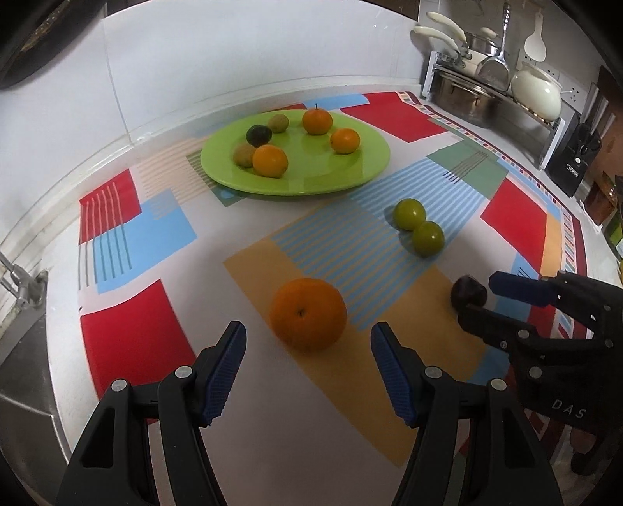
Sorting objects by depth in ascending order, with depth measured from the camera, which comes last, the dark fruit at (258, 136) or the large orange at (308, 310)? the dark fruit
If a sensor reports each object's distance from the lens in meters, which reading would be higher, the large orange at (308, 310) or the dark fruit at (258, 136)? the dark fruit
